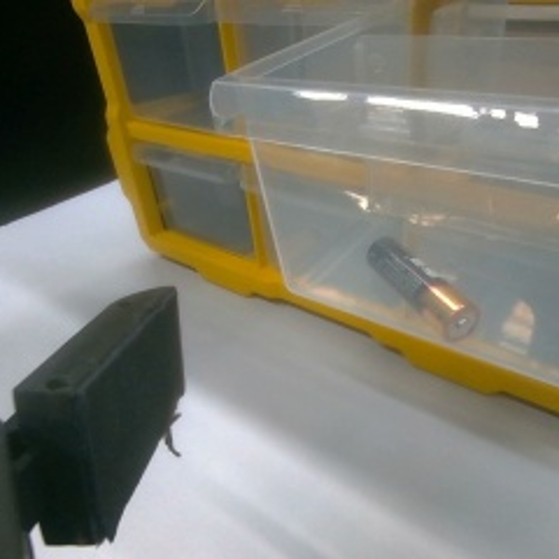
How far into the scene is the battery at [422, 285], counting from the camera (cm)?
15

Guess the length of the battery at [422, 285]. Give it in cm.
4

